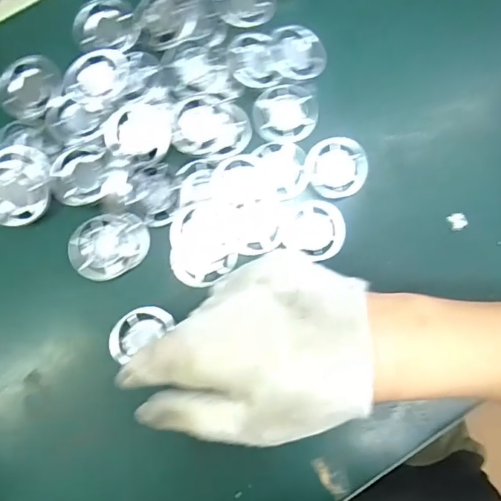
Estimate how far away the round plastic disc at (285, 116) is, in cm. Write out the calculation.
Opposite edges: (251, 113), (318, 113)
Physical span ≈ 4.6 cm
Span in pixels = 318 - 251 = 67 px
Focal length ≈ 460 px
Distance from the camera = focal length * physical span / span in pixels = 460 * 4.6 / 67 = 31.6 cm
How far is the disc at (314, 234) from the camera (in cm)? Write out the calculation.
Opposite edges: (282, 231), (346, 231)
Physical span ≈ 4.3 cm
Span in pixels = 346 - 282 = 64 px
Distance from the camera = focal length * physical span / span in pixels = 460 * 4.3 / 64 = 30.9 cm
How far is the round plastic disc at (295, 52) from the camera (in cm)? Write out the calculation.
Opposite edges: (272, 52), (326, 52)
Physical span ≈ 3.7 cm
Span in pixels = 326 - 272 = 54 px
Distance from the camera = focal length * physical span / span in pixels = 460 * 3.7 / 54 = 31.5 cm
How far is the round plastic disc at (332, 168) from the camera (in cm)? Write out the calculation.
Opposite edges: (304, 168), (368, 168)
Physical span ≈ 4.3 cm
Span in pixels = 368 - 304 = 64 px
Distance from the camera = focal length * physical span / span in pixels = 460 * 4.3 / 64 = 30.9 cm
